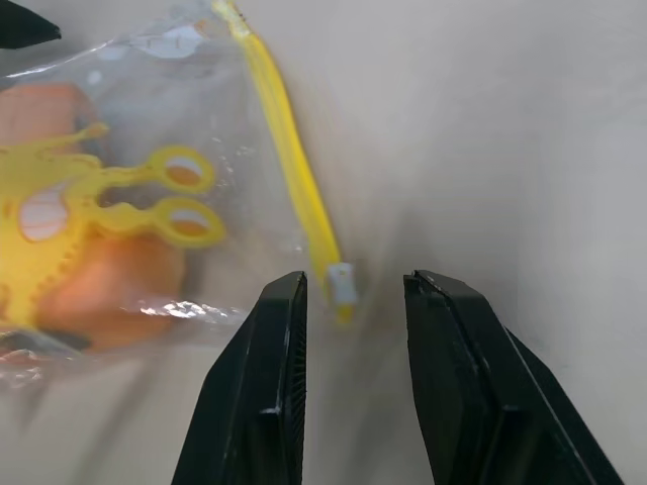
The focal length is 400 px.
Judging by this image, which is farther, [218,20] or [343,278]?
[218,20]

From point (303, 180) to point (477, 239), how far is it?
0.191 feet

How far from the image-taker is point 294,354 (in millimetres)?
69

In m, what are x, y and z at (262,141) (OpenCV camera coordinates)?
(-0.020, -0.037, 0.144)

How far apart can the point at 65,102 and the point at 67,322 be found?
0.086 metres

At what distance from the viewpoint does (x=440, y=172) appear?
0.421 feet

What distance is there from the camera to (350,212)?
126 millimetres

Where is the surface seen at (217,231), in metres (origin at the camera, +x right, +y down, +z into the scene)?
(-0.030, -0.004, 0.117)

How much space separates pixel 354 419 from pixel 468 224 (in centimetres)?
6.7

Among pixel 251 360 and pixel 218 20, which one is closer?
pixel 251 360

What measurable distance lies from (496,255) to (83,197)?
0.370 feet

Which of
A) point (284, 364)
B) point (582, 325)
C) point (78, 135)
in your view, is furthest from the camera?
point (78, 135)

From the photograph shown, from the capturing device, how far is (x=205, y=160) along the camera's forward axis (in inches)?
5.29

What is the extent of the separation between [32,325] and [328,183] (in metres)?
0.092

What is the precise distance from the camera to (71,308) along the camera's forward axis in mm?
98

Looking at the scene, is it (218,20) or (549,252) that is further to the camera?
(218,20)

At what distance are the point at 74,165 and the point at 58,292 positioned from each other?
0.124 ft

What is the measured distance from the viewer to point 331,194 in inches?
5.18

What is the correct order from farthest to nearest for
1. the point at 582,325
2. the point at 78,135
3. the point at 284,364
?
the point at 78,135
the point at 582,325
the point at 284,364

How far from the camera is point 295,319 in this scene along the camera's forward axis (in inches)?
2.91

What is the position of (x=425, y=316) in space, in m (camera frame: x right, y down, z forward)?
(0.021, 0.014, 0.078)

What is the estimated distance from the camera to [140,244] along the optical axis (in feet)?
0.340

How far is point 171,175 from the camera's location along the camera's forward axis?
0.118 metres
